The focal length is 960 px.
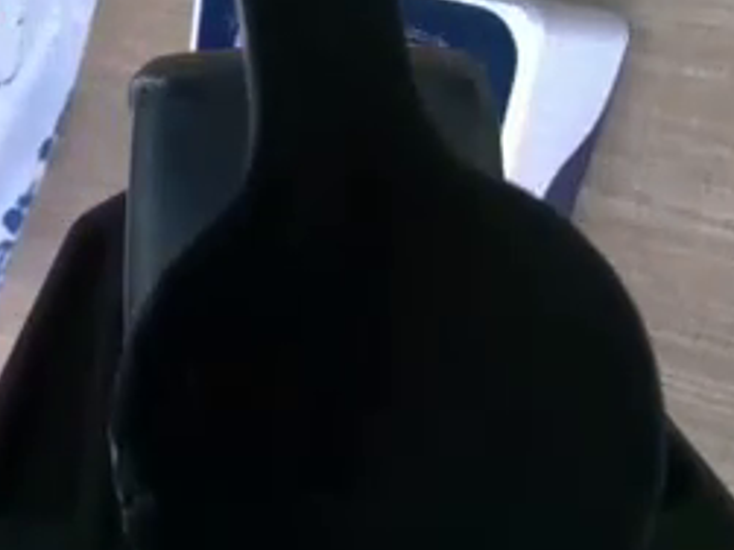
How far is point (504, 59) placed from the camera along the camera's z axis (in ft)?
0.726

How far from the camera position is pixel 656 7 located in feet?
0.817

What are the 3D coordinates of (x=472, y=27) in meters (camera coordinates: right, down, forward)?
(0.023, -0.056, 0.224)

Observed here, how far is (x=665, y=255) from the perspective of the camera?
25.3 cm

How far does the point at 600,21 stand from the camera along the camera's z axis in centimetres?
24.3

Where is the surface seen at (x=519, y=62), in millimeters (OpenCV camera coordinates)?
(32, -47, 220)

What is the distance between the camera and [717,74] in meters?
0.244

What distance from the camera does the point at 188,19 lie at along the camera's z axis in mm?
318

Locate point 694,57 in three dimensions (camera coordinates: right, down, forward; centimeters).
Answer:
(7.7, -5.2, 24.6)

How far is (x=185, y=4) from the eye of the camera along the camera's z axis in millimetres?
318

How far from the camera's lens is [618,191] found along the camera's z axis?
0.845 ft

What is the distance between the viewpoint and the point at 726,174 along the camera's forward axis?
0.245m
